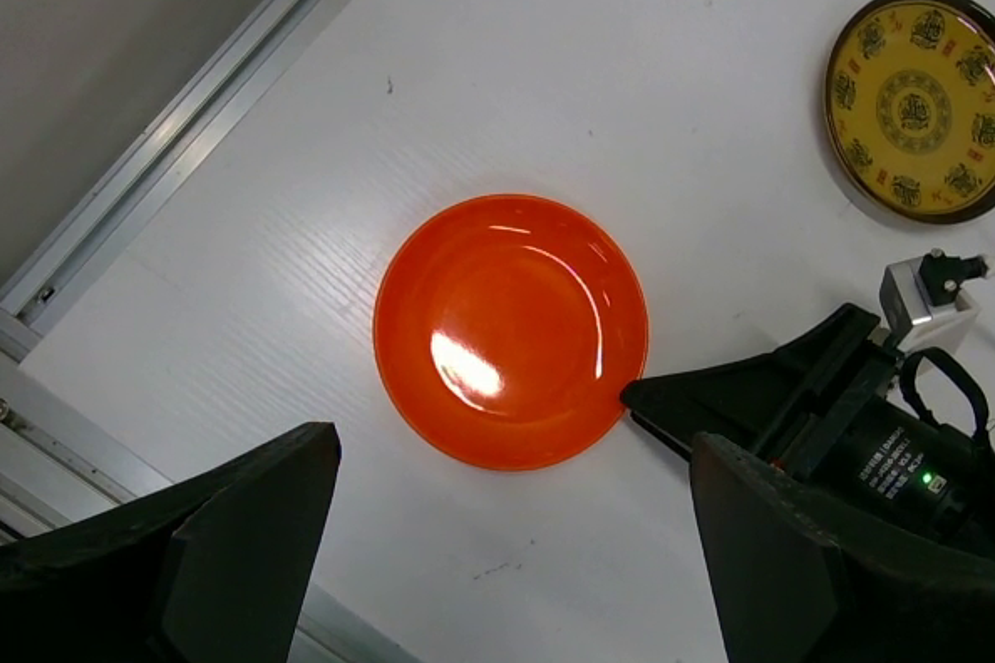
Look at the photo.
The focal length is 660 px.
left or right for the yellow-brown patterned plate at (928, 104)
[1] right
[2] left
1
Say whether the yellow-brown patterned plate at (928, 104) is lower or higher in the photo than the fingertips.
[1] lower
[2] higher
2
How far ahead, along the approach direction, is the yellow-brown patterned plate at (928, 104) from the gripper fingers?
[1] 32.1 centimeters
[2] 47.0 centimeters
1
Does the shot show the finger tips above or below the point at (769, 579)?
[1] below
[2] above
2
